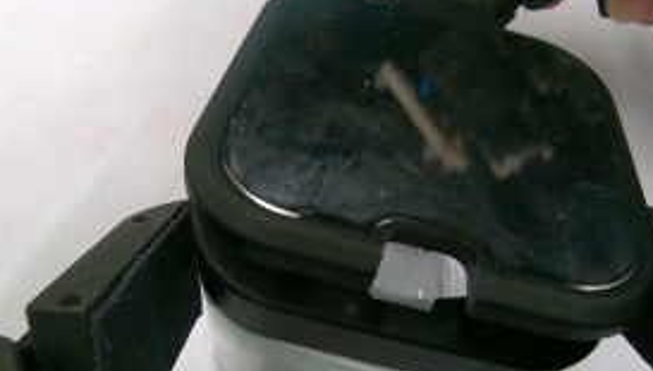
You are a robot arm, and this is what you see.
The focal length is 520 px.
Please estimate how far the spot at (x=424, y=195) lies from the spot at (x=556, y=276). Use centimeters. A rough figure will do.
2 centimeters.
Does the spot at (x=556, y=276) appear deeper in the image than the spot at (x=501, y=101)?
No.
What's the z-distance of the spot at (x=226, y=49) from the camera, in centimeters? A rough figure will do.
23 centimeters.
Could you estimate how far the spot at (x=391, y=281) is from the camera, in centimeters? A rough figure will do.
7 centimeters.
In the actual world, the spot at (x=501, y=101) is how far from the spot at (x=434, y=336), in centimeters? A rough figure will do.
4 centimeters.
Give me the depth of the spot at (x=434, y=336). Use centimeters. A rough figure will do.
7 centimeters.
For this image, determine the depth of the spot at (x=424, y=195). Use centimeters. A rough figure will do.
8 centimeters.
